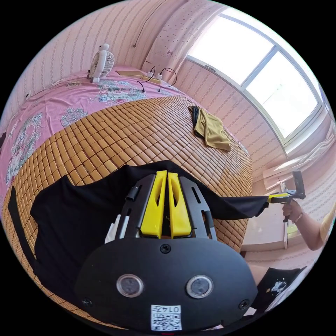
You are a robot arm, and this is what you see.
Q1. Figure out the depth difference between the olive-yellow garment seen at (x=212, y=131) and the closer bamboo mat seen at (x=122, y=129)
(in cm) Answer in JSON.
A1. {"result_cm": 17.7}

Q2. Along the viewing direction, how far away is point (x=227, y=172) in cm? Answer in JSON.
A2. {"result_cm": 43.3}

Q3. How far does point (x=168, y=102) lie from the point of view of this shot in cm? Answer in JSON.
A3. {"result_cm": 52.4}

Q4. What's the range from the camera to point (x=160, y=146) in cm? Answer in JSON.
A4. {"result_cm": 33.5}

